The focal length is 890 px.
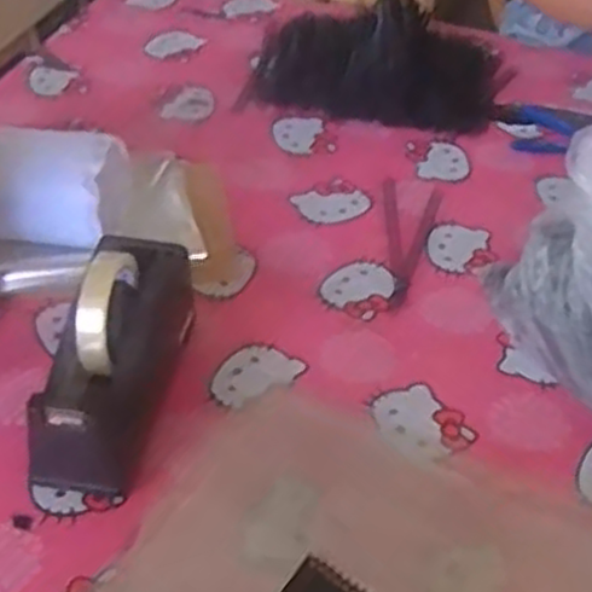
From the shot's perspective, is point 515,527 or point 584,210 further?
point 584,210

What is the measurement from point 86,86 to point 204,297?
440 millimetres

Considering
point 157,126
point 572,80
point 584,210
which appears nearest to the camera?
point 584,210

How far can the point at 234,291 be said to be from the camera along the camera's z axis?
2.873ft

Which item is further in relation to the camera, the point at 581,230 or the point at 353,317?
the point at 353,317

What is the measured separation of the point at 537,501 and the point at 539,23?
88.9cm

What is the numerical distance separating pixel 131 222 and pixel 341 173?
243mm

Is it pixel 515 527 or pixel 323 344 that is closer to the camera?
pixel 515 527

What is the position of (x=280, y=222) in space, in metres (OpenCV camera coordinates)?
(-0.015, -0.077, 0.955)

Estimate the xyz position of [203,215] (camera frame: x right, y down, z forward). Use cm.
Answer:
(-9.8, -8.5, 96.9)

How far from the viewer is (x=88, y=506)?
689mm

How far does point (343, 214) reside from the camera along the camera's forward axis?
97.4 centimetres

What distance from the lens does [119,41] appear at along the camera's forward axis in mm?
1260

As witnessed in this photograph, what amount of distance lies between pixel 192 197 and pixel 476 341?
1.189 ft

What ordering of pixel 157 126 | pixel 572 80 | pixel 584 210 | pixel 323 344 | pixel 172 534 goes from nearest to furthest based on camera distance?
pixel 172 534, pixel 584 210, pixel 323 344, pixel 157 126, pixel 572 80

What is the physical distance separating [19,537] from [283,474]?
19.9 cm

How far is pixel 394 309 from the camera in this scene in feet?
2.815

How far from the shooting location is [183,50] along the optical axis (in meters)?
1.244

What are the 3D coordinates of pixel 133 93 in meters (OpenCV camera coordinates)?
(-0.203, -0.255, 1.158)

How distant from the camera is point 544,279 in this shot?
0.763m

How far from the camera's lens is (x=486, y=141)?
1.085 meters

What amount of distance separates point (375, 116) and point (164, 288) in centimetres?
46.1

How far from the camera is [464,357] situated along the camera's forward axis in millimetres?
813
